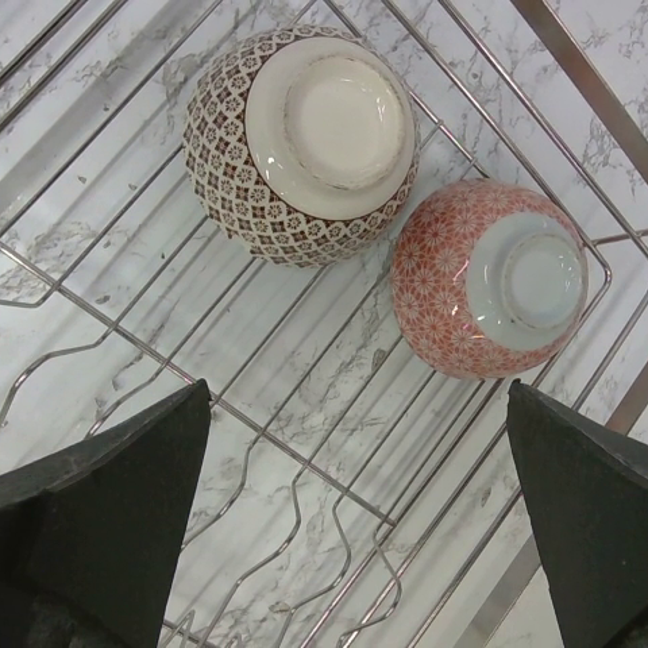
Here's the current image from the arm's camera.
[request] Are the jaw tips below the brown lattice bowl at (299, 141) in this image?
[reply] Yes.
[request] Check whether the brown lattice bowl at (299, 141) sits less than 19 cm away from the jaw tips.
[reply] Yes.
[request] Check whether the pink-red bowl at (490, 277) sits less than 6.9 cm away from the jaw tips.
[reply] No.
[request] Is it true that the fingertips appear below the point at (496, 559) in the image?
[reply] No.
